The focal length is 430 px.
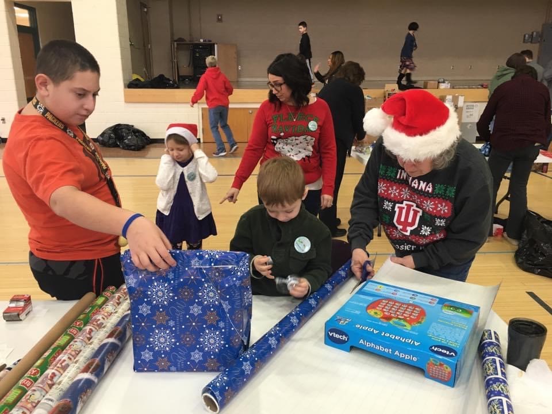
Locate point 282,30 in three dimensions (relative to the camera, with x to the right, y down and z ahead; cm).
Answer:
(17, -448, 1085)

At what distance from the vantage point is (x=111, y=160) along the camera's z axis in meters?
6.28

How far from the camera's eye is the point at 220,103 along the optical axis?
677 cm

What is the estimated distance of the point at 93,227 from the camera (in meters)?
0.99

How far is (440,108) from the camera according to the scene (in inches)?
52.1

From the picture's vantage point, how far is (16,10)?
25.4 ft

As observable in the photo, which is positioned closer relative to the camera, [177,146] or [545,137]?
[177,146]

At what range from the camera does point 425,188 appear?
142 cm

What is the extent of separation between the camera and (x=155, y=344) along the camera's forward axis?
1008mm

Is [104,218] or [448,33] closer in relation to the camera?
[104,218]

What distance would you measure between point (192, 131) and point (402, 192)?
1441 mm

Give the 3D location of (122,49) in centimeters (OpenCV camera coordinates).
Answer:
(-263, -270, 734)

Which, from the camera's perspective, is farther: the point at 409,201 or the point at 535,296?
the point at 535,296

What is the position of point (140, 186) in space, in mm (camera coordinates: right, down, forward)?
(-1561, -234, 4910)

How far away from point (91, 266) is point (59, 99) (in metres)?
0.54

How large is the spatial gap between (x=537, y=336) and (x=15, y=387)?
46.8 inches

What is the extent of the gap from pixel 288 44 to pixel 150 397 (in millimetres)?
11022

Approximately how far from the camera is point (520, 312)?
8.23 feet

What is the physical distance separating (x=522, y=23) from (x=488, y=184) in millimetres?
11968

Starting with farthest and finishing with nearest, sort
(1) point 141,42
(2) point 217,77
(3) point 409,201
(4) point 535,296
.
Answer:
1. (1) point 141,42
2. (2) point 217,77
3. (4) point 535,296
4. (3) point 409,201

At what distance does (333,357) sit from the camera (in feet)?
3.56

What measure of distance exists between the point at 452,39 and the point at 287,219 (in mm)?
11505

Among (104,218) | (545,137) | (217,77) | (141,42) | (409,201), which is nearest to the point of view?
(104,218)
